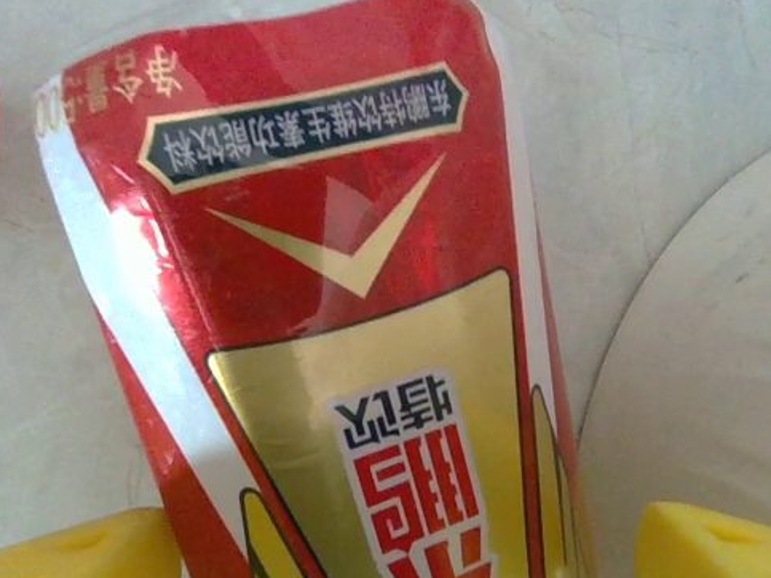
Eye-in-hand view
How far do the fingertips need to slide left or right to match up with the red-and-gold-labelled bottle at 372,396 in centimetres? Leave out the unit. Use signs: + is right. -0.4
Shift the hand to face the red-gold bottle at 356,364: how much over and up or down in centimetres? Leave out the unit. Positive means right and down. -0.6, -3.3
